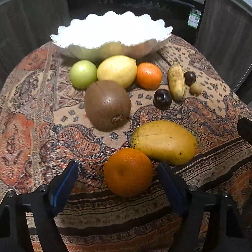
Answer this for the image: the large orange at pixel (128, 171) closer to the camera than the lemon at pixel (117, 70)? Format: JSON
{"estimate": true}
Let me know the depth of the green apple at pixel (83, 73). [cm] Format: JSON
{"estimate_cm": 17.3}
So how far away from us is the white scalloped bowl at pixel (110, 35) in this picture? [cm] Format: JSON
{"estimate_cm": 29.8}
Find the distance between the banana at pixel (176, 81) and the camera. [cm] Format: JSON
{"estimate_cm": 18.3}
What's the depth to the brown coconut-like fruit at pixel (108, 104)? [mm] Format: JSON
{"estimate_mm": 132}
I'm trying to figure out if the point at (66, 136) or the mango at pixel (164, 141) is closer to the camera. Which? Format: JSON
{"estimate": "mango at pixel (164, 141)"}
